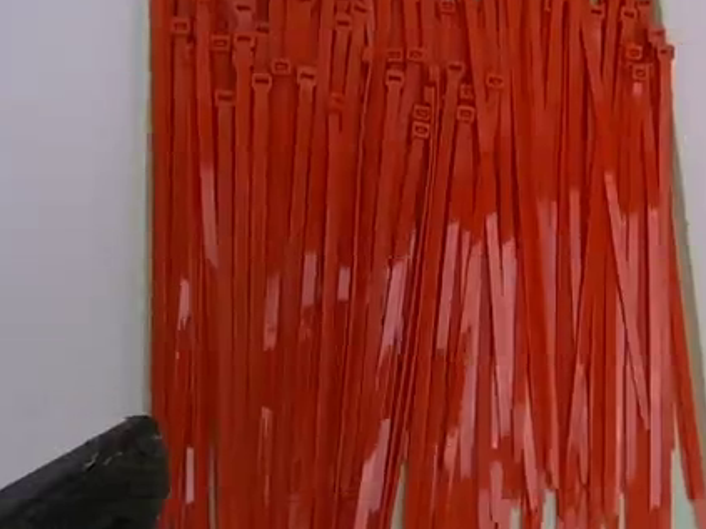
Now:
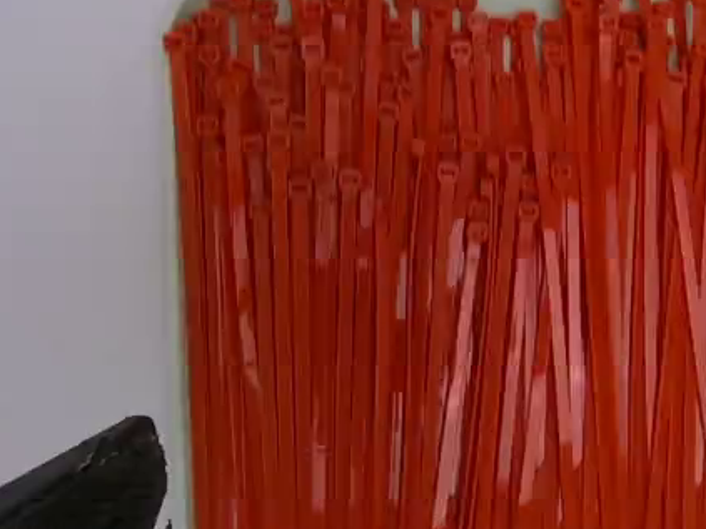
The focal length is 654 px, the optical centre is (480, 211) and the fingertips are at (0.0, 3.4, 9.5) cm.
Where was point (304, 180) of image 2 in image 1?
[266, 74]
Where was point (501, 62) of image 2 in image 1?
out of view
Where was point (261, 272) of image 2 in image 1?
[223, 153]
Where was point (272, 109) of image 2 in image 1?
[239, 14]
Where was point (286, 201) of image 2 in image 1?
[249, 91]
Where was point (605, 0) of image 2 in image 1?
out of view
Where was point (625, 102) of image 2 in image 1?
[551, 26]
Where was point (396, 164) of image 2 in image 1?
[349, 67]
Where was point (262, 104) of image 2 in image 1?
[230, 10]
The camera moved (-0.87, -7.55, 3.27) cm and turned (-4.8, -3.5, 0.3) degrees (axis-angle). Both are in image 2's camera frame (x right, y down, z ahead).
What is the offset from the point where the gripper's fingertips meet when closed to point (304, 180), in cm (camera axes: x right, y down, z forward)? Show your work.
Match in image 1: (266, 74)
Lens distortion: small
Without the rotation = (266, 74) rotated by (4.8, 3.5, -0.3) degrees = (305, 20)
Parallax in y = 20 - 180 = -160 px
Pixels from centre = 20 - 211 = -191 px
Depth = (focal length · move down - pixels from centre · move ahead) / parallax = (654 · (-7.55) - (-191) · 3.27) / (-160) = (-4937.7 - (-624.57)) / (-160) = -4313.13 / (-160) = 27.0 cm
Right of the camera = (x - centre x) · depth / focal length = (304 - 480) · 27.0 / 654 = -7.3 cm
Down from the camera = (y - centre y) · depth / focal length = (180 - 211) · 27.0 / 654 = -1.3 cm
From the fingertips = (right, down, depth) - fingertips = (-7.3, -1.3, 27.0) - (0.0, 3.4, 9.5) = (-7.3, -4.7, 17.5) cm
Between the fingers? no
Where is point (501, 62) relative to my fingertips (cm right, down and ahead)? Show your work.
Match in image 1: out of view, so can't triangulate
Depth by eye ≈ 29.7 cm
Right of the camera = (x - centre x) · depth / focal length = (501 - 480) · 29.7 / 654 = 1.0 cm
Down from the camera = (y - centre y) · depth / focal length = (62 - 211) · 29.7 / 654 = -6.8 cm
From the fingertips = (right, down, depth) - fingertips = (1.0, -6.8, 29.7) - (0.0, 3.4, 9.5) = (1.0, -10.2, 20.2) cm
Between the fingers? no
